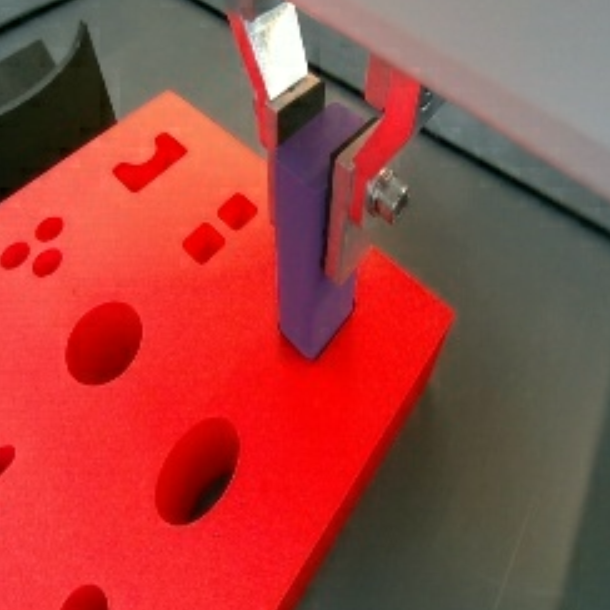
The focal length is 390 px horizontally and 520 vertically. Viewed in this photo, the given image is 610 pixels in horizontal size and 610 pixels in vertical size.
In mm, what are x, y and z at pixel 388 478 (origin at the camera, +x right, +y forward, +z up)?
(43, 200, -67)

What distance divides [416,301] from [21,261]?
21.1cm

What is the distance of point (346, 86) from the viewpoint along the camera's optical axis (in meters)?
0.362

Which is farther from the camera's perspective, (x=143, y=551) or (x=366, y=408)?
(x=366, y=408)

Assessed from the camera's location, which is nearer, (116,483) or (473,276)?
(116,483)

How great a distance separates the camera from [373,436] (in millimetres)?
160

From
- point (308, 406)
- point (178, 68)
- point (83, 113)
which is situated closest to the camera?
point (308, 406)

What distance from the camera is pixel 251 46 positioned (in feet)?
0.374

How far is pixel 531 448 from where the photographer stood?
0.208 meters

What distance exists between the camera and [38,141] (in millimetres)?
276

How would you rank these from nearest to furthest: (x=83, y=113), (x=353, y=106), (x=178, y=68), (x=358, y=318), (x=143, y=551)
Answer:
(x=143, y=551), (x=358, y=318), (x=83, y=113), (x=353, y=106), (x=178, y=68)

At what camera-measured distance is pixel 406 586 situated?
17.8 centimetres

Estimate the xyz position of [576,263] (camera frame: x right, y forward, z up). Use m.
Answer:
(0.182, 0.267, 0.021)

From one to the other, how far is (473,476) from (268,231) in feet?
0.469

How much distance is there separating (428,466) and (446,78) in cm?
16.8

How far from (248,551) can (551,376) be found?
0.188 m

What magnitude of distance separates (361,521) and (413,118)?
0.147 metres

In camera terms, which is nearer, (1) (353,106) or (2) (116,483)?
(2) (116,483)

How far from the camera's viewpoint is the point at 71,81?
0.915ft

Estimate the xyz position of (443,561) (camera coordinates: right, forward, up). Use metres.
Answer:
(0.065, 0.183, -0.090)

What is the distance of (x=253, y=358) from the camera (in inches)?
6.90

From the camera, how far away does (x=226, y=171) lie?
23.4 cm

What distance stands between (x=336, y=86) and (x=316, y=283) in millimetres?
263
